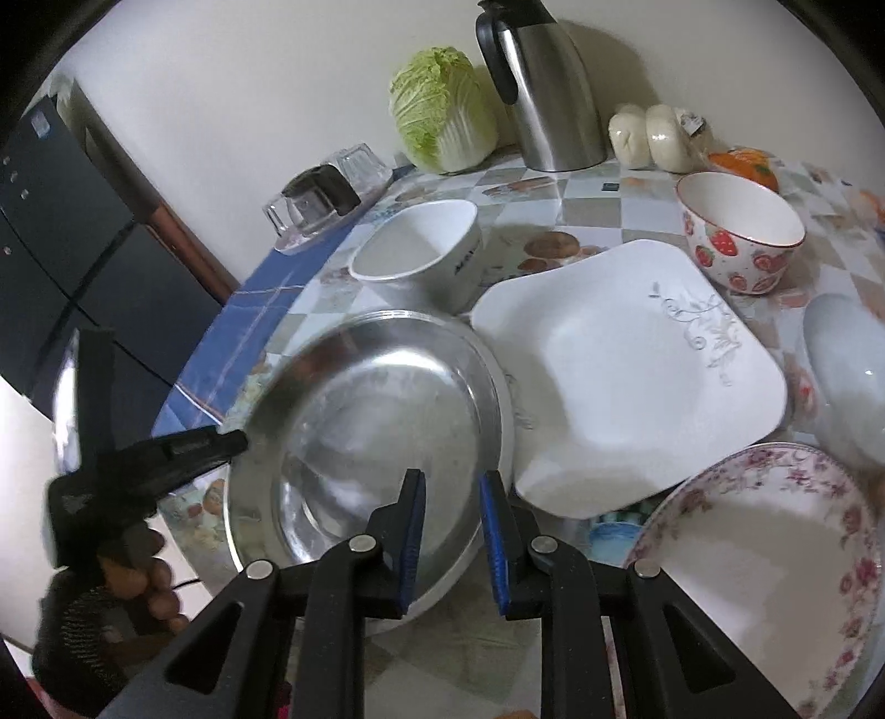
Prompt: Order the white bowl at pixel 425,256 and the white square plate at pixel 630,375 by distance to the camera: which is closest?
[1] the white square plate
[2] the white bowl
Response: [1] the white square plate

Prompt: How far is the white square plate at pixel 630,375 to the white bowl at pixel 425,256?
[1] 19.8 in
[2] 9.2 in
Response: [2] 9.2 in

